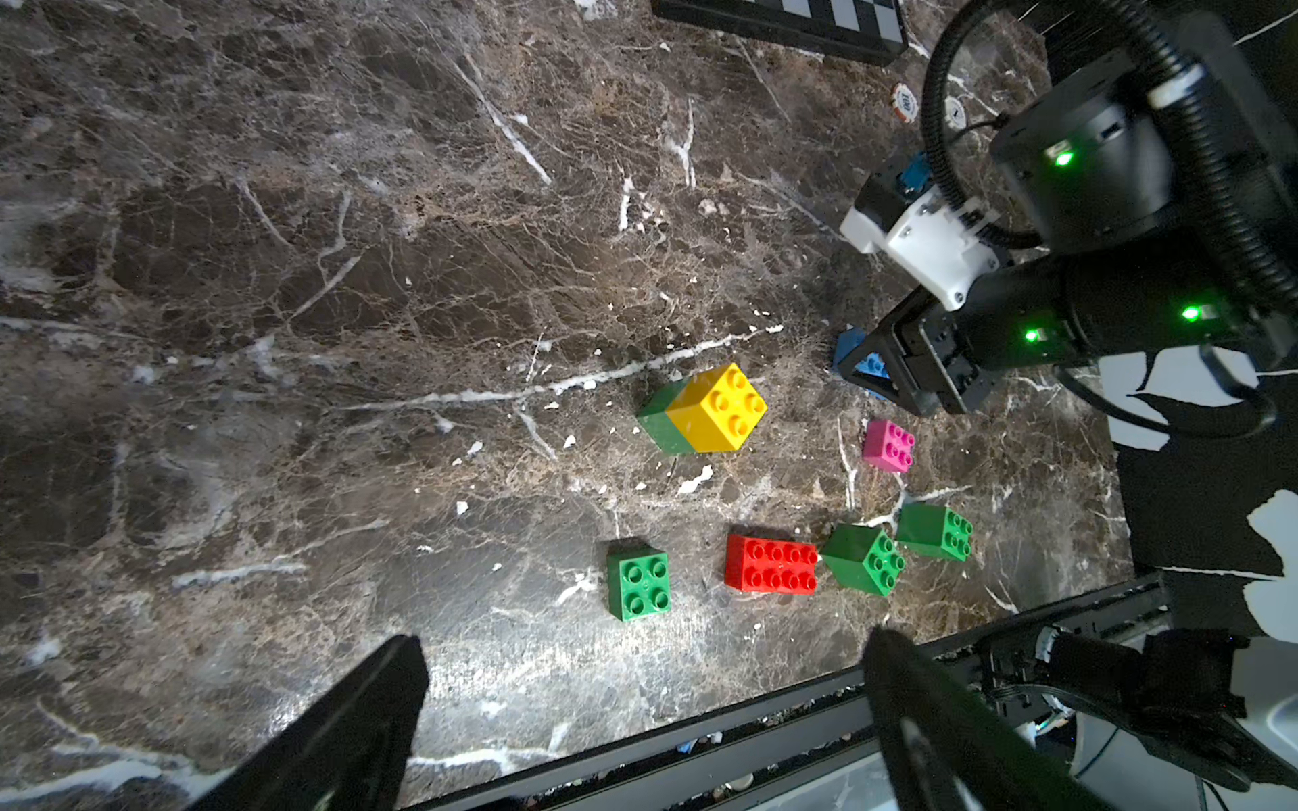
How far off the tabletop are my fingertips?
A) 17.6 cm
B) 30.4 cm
A
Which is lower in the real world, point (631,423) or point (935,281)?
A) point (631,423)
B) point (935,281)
A
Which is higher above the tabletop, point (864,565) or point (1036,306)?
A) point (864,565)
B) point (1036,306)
B
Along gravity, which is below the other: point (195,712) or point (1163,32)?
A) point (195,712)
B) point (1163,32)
A
